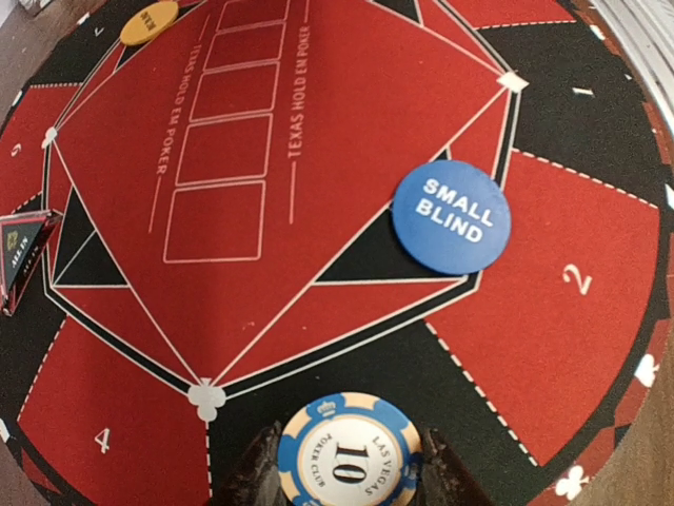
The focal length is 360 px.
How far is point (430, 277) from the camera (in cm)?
13.2
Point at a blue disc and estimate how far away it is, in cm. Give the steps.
Location: (450, 210)
Endpoints: (408, 174), (494, 260)
Span in the image = √((494 − 408)² + (260 − 174)²) = 122 px
Physical span ≈ 4.8 cm
Distance from the camera = focal length × physical span ÷ span in the image = 360 × 4.8 ÷ 122 = 14.2 cm
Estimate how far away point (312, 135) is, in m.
0.15
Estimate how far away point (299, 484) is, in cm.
8.4
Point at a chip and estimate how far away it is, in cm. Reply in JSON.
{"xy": [350, 448], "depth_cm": 8.7}
